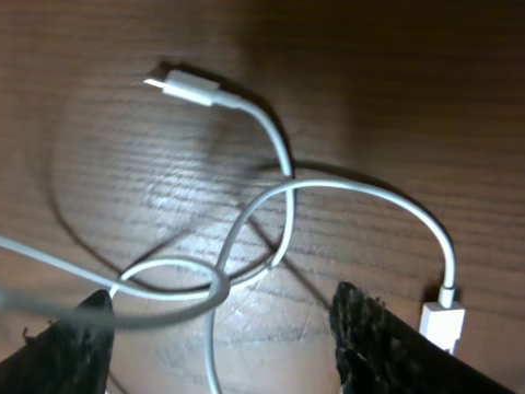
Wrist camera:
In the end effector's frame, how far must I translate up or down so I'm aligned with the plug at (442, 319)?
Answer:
It's 2.9 centimetres down.
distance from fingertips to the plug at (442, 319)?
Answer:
Distance is 9.9 centimetres.
